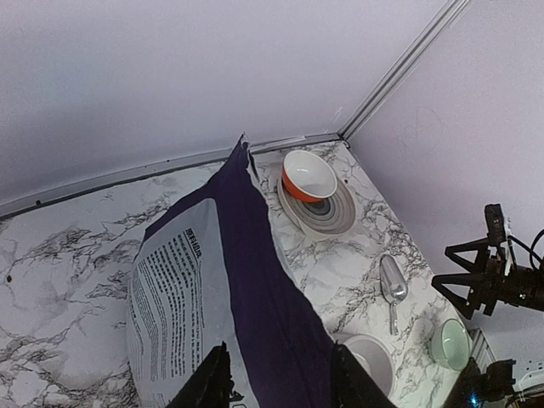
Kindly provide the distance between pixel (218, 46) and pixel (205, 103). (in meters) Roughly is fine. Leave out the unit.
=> 0.11
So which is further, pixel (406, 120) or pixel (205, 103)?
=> pixel (406, 120)
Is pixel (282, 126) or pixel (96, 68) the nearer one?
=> pixel (96, 68)
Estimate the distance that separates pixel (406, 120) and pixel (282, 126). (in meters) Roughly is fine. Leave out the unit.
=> 0.35
